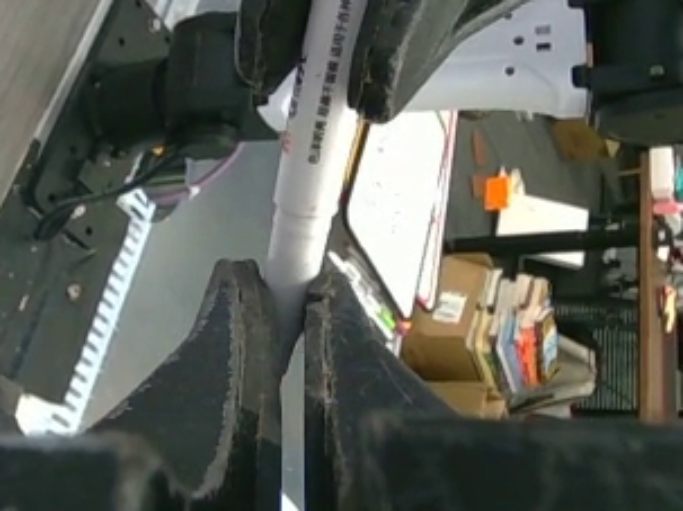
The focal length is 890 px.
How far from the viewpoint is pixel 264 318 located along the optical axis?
0.11m

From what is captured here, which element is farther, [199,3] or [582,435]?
[199,3]

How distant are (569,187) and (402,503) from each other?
4.40 m

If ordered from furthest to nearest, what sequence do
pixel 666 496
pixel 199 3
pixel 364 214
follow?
pixel 364 214
pixel 199 3
pixel 666 496

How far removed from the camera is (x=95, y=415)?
0.62 meters

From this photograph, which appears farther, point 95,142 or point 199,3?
point 199,3

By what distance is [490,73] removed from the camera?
0.50m

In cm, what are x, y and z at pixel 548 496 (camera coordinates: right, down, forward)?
(0.8, 0.9, 3.4)

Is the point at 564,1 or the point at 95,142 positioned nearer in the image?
the point at 564,1

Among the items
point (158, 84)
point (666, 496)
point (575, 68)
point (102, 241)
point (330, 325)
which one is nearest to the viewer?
point (666, 496)

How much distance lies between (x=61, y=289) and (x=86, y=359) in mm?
53

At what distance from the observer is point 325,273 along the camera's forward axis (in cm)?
13.0

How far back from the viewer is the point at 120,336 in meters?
0.64

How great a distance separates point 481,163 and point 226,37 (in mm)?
3094

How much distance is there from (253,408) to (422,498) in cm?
5.3

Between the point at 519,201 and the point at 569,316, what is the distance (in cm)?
52.2

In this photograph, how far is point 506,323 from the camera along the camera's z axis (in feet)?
9.13

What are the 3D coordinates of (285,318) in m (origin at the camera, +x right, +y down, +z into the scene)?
(-0.007, 0.008, 0.111)

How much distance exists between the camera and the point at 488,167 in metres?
3.61

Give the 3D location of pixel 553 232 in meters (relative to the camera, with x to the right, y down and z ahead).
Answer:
(0.821, -0.094, 3.486)

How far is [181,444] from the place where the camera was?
74 millimetres

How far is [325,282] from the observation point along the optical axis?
0.13m

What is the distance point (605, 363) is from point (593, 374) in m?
0.29
